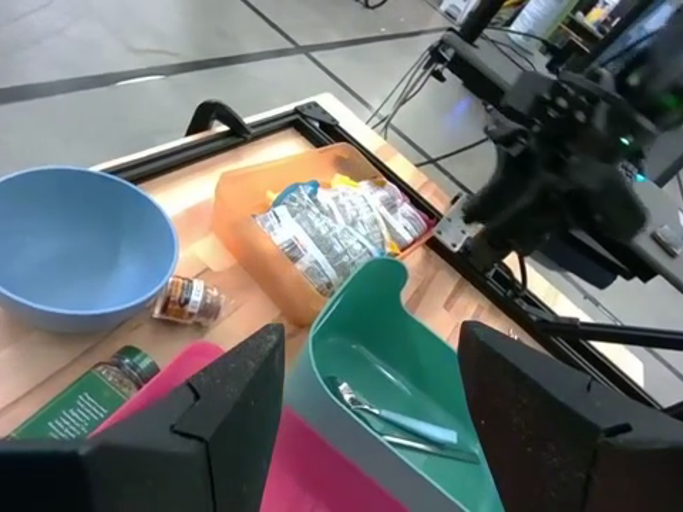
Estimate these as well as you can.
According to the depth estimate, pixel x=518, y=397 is eight centimetres from the camera.
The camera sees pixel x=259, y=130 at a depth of sixty-six centimetres.
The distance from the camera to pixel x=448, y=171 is two hundred ninety centimetres.
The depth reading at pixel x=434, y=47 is one hundred thirteen centimetres.
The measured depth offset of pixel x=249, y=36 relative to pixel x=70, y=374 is two hundred forty-five centimetres.
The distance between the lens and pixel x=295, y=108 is seventy-five centimetres.
